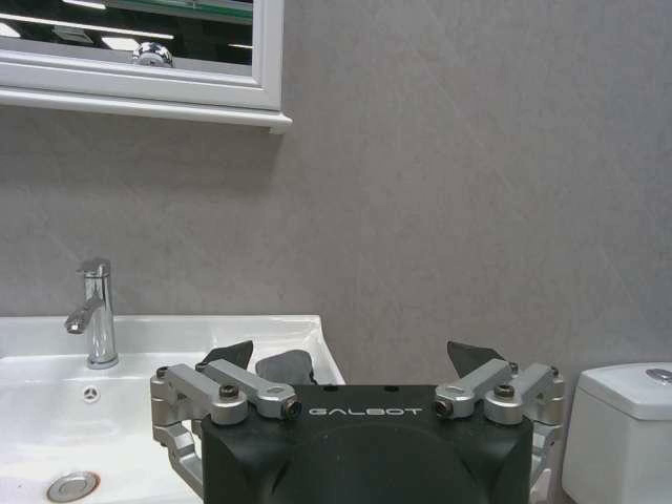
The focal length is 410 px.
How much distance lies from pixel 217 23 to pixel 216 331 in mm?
546

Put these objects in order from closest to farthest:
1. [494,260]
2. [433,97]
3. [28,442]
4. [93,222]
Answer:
1. [28,442]
2. [93,222]
3. [433,97]
4. [494,260]

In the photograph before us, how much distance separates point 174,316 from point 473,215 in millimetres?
660

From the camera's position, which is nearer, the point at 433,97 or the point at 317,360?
the point at 317,360

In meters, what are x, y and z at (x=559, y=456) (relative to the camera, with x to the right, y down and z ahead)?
(0.589, 0.514, 1.030)

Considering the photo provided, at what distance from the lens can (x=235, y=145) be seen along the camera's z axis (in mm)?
772

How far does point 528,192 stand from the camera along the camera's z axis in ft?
3.006

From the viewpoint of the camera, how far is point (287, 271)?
2.737 ft

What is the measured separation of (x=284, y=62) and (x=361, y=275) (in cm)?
44.8

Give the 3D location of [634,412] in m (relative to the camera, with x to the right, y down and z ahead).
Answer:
(0.653, 0.334, 0.859)

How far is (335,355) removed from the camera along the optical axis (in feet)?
2.914

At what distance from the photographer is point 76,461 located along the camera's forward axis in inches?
25.31

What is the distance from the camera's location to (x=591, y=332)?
1010 mm

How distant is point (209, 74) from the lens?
25.85 inches

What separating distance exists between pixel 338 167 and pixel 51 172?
522 mm

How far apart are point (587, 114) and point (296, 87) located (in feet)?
2.180

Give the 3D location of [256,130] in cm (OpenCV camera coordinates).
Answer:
(-13.8, -23.9, 77.5)

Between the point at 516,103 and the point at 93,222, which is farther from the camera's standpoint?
the point at 516,103

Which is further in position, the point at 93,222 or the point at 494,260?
the point at 494,260

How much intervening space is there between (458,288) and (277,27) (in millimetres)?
638

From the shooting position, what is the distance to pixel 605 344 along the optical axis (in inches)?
40.27

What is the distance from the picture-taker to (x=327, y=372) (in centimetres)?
67.1

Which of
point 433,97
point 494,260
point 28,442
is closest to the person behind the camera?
point 28,442
